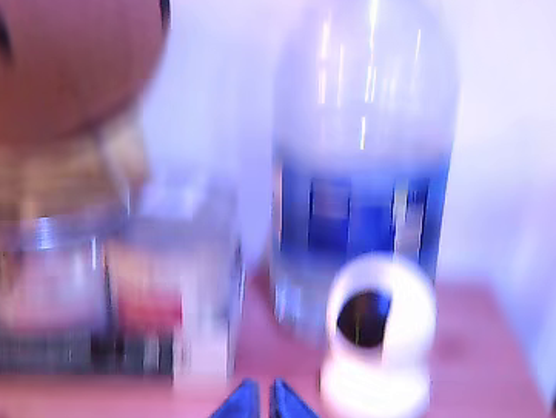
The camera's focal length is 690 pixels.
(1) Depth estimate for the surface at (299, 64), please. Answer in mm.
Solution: 578
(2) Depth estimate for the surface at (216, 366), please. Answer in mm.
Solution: 549
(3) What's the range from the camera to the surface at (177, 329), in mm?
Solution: 538
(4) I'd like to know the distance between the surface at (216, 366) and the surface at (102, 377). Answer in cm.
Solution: 9.6
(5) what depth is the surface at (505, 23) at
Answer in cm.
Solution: 64.2
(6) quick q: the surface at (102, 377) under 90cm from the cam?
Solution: Yep
